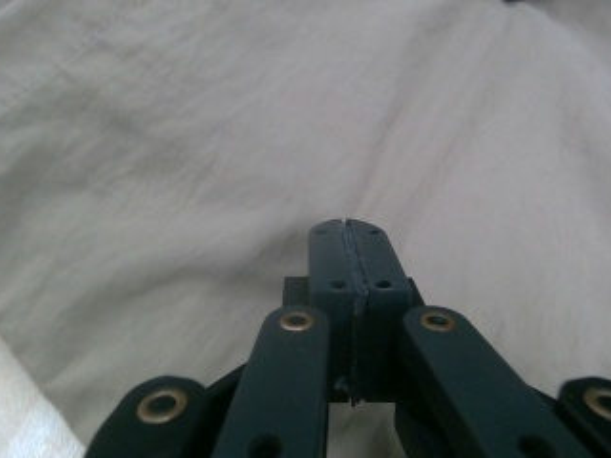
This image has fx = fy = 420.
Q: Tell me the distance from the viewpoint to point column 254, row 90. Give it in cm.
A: 15.1 centimetres
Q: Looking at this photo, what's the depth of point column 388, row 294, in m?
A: 0.076 metres
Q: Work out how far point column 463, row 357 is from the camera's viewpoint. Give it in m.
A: 0.064 metres
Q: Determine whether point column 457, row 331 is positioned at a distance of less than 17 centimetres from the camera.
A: Yep
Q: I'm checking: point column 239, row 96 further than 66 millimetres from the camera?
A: Yep
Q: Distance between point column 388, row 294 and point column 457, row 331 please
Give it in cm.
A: 1.3 centimetres
